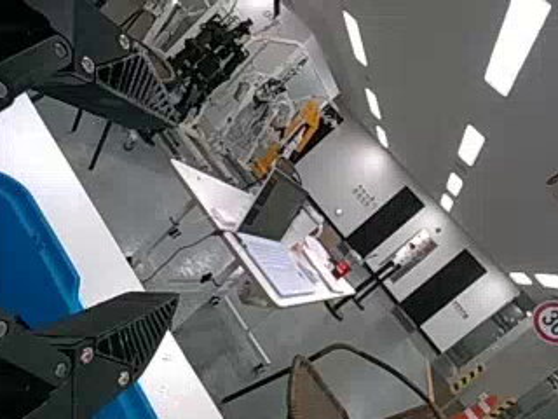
**Question:** Tell me how far into the scene the spot at pixel (525, 107) sits, measured from the camera.
**Answer:** Close to 3.16 m.

**Question:** The spot at pixel (525, 107) from the spot at pixel (344, 208), distance?
**Answer:** Close to 5.65 m.

**Question:** Which is nearest the camera out of the spot at pixel (299, 189) and the spot at pixel (461, 131)?
**Answer:** the spot at pixel (299, 189)

**Question:** I'm trying to tell which is farther from the camera, the spot at pixel (306, 313) or the spot at pixel (344, 208).
**Answer:** The more distant is the spot at pixel (344, 208).

**Question:** What's the distance from my viewpoint to the spot at pixel (475, 306)?
**Answer:** 8.38 m from the camera.

**Question:** Measure the spot at pixel (461, 131) to the spot at pixel (475, 306), straight line.
**Answer:** Somewhere around 5.32 m.

**Question:** What depth does the camera see the spot at pixel (269, 95) at?
**Answer:** It's roughly 4.31 m from the lens.

